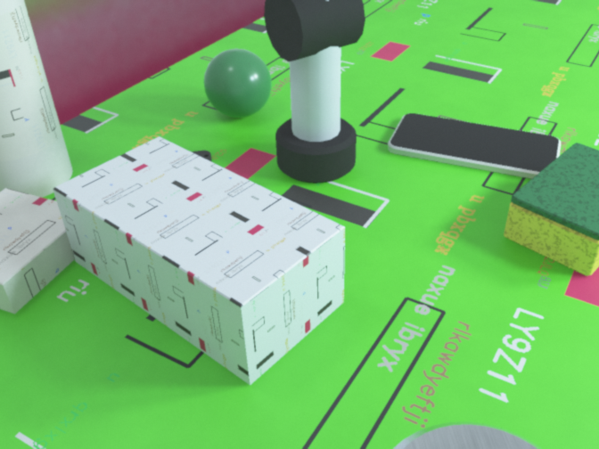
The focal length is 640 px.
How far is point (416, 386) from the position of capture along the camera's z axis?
37.7 centimetres

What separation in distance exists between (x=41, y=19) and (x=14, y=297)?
52.1 centimetres

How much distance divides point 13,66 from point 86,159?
125 millimetres

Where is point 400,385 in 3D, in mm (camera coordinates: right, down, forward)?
(60, 96, 378)

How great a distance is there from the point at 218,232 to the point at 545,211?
0.759 feet

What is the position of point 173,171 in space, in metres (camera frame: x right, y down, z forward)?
(-0.087, -0.037, 0.450)

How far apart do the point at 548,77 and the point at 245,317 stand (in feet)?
1.73

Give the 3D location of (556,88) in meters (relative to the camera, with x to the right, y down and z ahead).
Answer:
(0.283, -0.150, 0.690)

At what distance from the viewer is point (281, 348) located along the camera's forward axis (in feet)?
1.29

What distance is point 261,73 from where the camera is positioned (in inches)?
24.26

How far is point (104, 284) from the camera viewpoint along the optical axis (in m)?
0.46

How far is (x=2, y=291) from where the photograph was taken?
42.6cm

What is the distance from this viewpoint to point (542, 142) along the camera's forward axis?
58.3cm

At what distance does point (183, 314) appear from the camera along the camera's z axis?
39.7cm

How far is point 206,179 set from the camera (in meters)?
0.44

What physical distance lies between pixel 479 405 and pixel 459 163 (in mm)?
260

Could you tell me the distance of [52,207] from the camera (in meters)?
0.49

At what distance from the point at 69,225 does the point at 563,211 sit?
34.7cm
